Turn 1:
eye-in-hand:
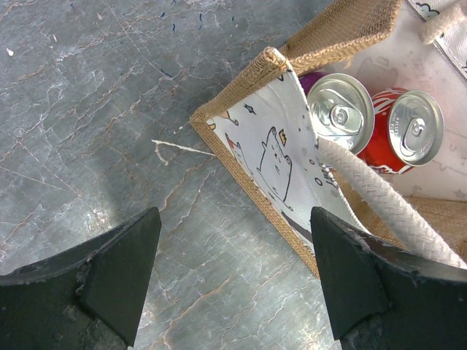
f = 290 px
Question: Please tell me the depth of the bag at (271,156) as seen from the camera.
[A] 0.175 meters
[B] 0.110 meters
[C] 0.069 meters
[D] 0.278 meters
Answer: [A]

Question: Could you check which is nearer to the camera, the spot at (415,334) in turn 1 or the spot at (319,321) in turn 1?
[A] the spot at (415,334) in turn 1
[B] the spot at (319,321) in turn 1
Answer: [A]

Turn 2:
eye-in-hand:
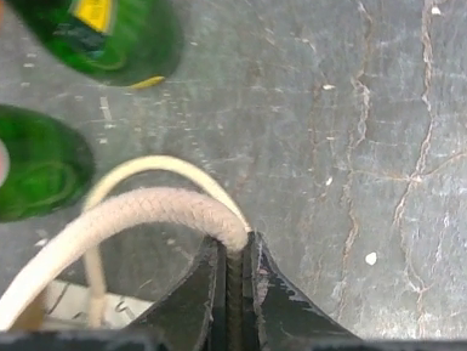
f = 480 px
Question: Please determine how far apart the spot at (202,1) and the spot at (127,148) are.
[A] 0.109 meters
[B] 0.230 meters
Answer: [A]

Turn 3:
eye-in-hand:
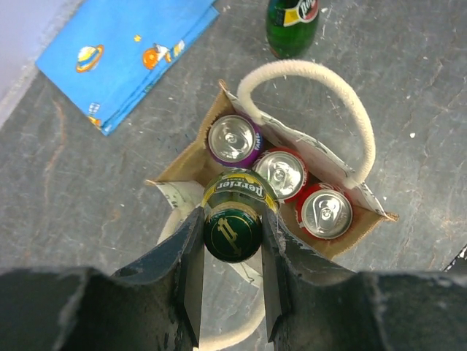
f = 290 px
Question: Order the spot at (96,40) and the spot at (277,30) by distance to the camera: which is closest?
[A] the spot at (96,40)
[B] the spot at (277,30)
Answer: [B]

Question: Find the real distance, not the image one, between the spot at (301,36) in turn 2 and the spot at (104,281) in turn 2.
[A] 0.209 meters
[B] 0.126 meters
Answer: [A]

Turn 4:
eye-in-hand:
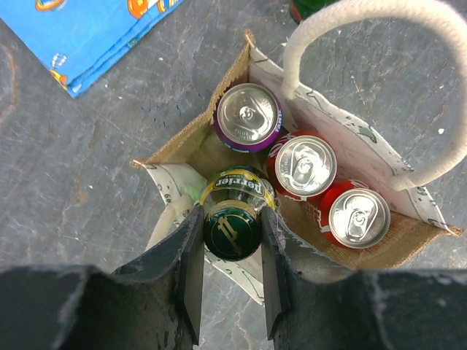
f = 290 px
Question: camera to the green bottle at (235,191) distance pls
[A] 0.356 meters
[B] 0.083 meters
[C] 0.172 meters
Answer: [C]

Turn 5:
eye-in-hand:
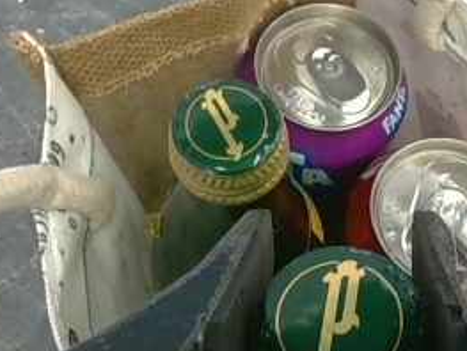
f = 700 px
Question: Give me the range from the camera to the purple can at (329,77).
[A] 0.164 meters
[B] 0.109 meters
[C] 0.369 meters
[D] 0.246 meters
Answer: [D]

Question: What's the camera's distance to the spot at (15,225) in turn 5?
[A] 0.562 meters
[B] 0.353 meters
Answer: [B]

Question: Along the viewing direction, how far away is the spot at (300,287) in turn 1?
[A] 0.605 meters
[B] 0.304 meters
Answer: [B]

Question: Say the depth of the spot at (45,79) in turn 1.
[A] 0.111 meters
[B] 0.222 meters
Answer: [B]

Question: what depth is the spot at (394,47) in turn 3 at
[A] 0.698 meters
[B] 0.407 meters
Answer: [B]

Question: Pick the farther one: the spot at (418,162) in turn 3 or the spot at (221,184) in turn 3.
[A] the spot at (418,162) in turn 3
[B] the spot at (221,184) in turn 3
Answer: [A]

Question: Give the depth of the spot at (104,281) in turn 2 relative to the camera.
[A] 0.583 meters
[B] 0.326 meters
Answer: [B]

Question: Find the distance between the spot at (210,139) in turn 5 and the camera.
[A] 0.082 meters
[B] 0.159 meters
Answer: [B]

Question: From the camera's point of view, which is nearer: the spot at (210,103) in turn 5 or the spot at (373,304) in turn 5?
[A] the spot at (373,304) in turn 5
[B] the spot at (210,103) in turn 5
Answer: [A]

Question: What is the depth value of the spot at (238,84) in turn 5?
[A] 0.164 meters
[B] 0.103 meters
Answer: [A]

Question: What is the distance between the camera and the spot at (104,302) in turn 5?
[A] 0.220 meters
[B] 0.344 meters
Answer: [A]

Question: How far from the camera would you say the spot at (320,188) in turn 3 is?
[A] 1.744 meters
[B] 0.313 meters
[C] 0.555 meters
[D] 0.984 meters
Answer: [B]

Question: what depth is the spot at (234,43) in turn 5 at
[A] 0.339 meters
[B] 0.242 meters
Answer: [B]

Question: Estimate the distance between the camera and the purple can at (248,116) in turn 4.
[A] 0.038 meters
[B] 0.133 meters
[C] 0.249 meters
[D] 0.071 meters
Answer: [C]

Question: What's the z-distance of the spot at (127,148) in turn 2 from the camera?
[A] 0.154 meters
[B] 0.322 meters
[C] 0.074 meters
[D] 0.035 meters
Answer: [B]

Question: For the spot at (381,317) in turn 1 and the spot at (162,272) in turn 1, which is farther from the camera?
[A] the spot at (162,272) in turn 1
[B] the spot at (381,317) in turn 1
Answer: [A]

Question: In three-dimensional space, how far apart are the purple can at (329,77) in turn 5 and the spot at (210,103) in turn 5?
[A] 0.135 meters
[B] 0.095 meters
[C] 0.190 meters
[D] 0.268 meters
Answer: [B]

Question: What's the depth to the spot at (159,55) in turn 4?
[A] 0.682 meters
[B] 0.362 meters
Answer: [B]

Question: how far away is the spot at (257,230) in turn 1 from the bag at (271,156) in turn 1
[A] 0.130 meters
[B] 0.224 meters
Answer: [A]

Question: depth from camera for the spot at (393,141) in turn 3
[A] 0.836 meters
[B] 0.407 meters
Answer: [B]

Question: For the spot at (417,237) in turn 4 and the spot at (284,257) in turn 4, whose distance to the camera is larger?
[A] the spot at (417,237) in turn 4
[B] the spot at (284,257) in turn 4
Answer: [A]

